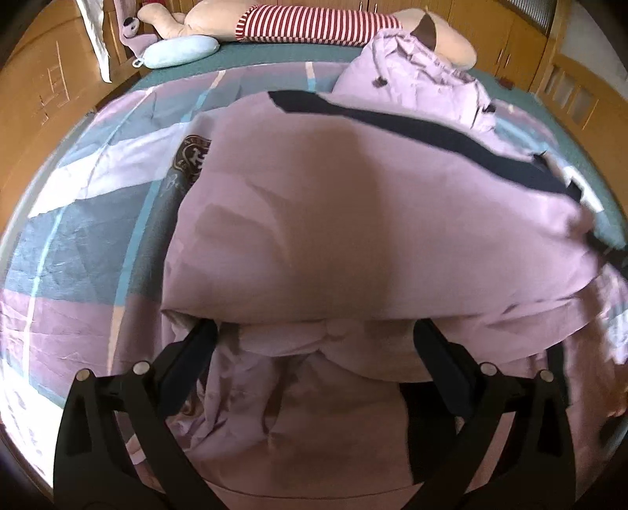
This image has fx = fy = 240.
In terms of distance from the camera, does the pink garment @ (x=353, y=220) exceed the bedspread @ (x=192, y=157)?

no

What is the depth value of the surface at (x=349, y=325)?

11.0 cm

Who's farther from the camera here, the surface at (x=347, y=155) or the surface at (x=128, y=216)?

the surface at (x=128, y=216)

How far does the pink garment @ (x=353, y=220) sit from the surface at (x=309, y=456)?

11.9 cm

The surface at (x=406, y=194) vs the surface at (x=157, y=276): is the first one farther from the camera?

no

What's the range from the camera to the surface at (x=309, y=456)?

8.8 cm

